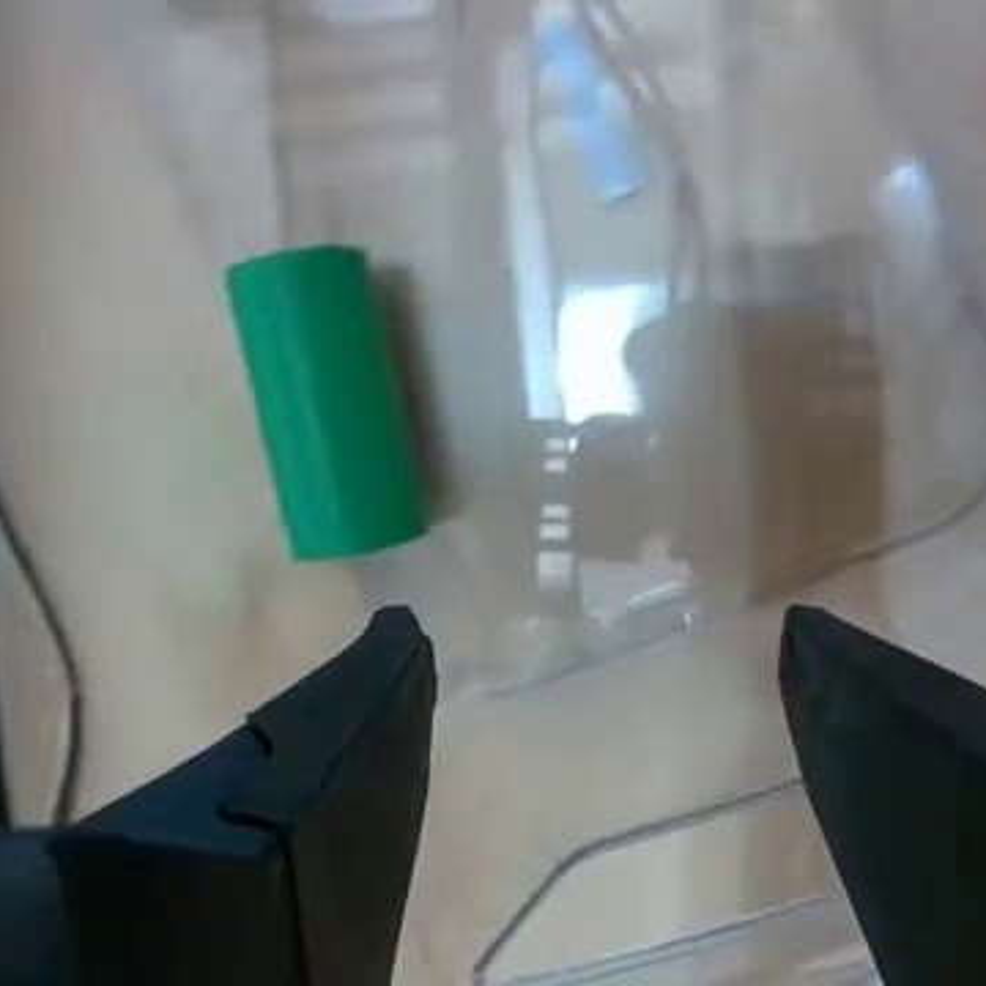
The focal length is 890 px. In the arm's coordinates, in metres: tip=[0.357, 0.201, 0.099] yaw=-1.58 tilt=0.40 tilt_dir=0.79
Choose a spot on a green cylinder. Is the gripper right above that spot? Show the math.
Green cylinder: at (330, 401)
Spot straight below the gripper: (693, 561)
Offset right in the image ≈ -0.066 m
Offset up in the image ≈ 0.033 m
Image right, in the arm's axes = (cos(yaw), sin(yaw)) = (cos(-1.58), sin(-1.58)) = (-0.009, -1.000)
Image up, in the arm's axes = (-sin(yaw), cos(yaw)) = (1.000, -0.009)
Move = offset right × image right + offset up × image up = -0.066 × (-0.009, -1.000) + 0.033 × (1.000, -0.009) = (0.034, 0.066) m
New position = tip + move = (0.357, 0.201) + (0.034, 0.066) = (0.391, 0.267) m
Length of the move = √(0.034² + 0.066²) = 0.074 m
Lined up (within 0.02 m)? 0.074 ≥ 0.02, so no
